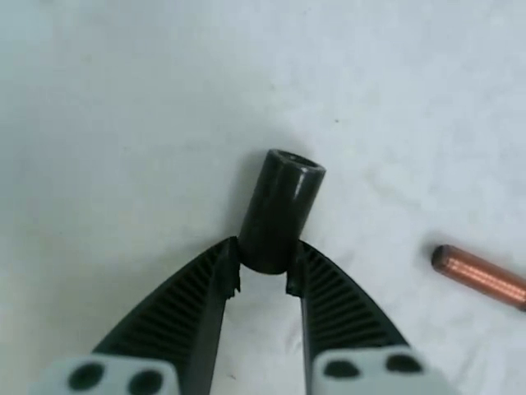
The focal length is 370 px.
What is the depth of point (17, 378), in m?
0.159
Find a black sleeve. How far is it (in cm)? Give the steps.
Pixel: (281, 210)
Opposite edges: (250, 203), (305, 223)
Apparent span = √((305 - 250)² + (223 - 203)²) = 59 px
Real span ≈ 1.9 cm
Distance = focal length × real span / apparent span = 370 × 1.9 / 59 = 11.9 cm
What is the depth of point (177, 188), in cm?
13.5
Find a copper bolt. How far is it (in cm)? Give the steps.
Pixel: (481, 277)
Opposite edges: (475, 290), (488, 261)
Apparent span = √((488 - 475)² + (290 - 261)²) = 32 px
Real span ≈ 1.1 cm
Distance = focal length × real span / apparent span = 370 × 1.1 / 32 = 12.7 cm
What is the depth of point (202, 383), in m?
0.094
